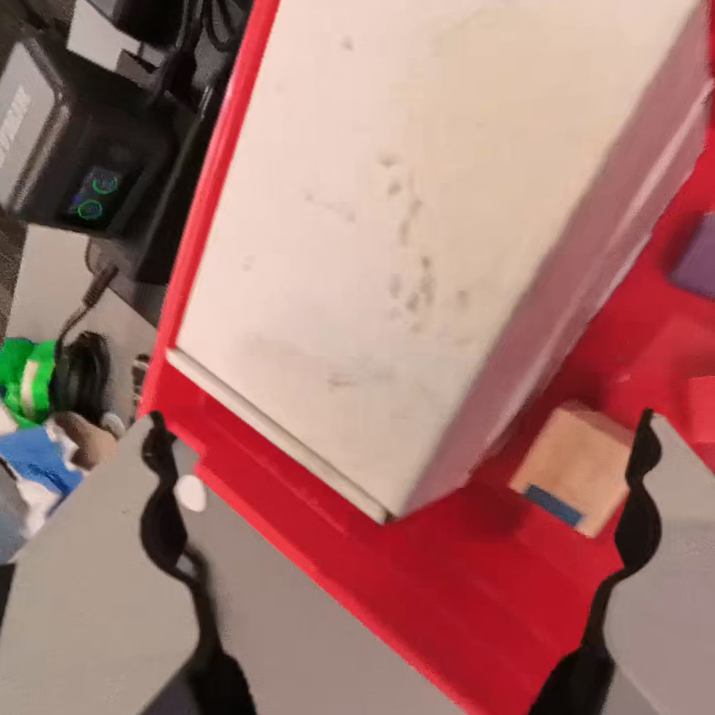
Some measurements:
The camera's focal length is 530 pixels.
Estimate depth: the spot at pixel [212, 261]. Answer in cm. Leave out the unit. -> 19.5
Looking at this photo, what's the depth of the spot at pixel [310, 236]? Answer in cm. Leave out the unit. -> 17.4
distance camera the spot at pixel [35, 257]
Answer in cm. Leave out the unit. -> 43.7
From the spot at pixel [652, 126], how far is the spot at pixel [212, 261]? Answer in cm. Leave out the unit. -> 13.7
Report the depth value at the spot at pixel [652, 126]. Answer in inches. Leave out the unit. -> 5.7
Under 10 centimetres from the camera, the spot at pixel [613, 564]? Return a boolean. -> false
